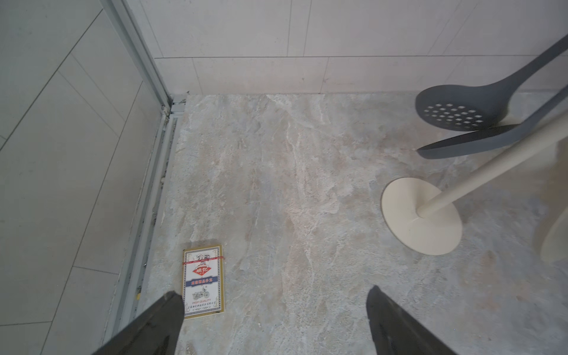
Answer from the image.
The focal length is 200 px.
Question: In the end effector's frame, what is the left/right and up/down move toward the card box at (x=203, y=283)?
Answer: left 0.102 m; down 0.153 m

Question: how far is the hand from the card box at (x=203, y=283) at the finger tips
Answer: roughly 0.226 m

